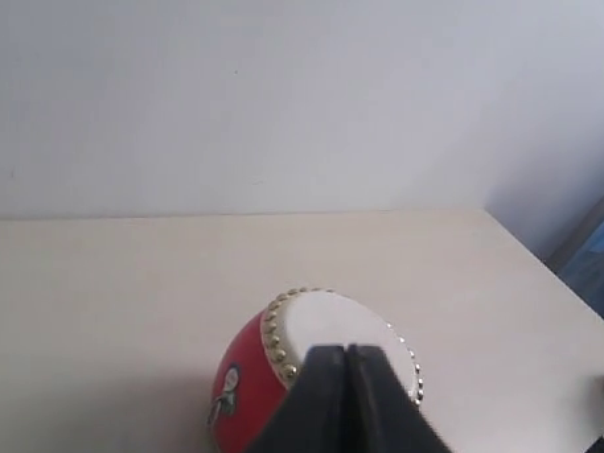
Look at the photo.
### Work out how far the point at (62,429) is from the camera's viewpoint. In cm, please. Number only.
42

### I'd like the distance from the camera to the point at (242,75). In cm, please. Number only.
57

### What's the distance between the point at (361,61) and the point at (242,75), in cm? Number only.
14

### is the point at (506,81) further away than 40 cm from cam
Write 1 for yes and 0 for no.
1

